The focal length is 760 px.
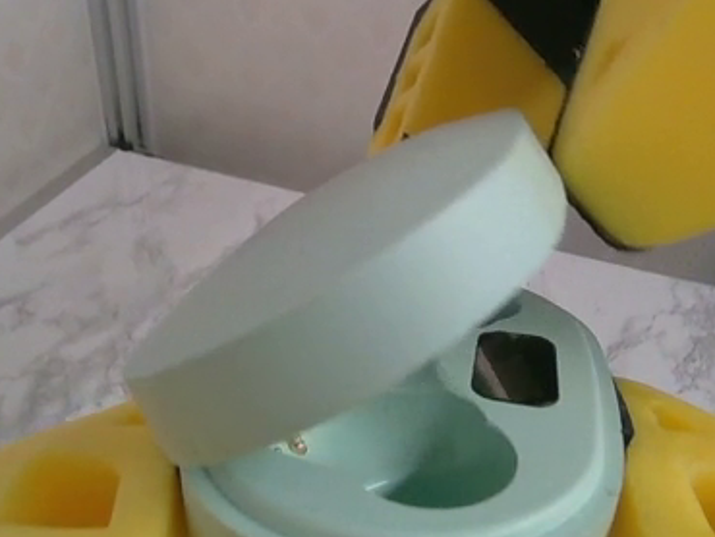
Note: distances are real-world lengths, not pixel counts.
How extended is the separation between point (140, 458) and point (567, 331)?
0.048m

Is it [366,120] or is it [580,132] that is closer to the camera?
[580,132]

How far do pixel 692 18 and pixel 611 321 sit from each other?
578mm

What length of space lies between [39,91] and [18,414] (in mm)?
344

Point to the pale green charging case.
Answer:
(426, 508)

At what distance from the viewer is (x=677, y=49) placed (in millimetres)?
68

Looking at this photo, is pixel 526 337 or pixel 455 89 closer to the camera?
pixel 526 337

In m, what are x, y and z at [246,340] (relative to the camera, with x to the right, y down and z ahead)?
(-0.009, 0.006, 0.060)

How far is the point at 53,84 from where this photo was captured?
73.7 centimetres

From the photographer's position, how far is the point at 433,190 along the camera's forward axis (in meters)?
0.070

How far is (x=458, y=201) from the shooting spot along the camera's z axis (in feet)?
0.208

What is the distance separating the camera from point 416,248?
6.2 centimetres

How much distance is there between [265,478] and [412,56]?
4.59 inches

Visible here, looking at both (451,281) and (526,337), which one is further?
(526,337)

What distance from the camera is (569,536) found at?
62 millimetres

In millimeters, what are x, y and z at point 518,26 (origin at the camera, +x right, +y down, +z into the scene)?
(34, -51, 154)

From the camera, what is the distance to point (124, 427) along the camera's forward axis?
8.1 cm

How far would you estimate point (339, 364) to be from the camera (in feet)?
0.196
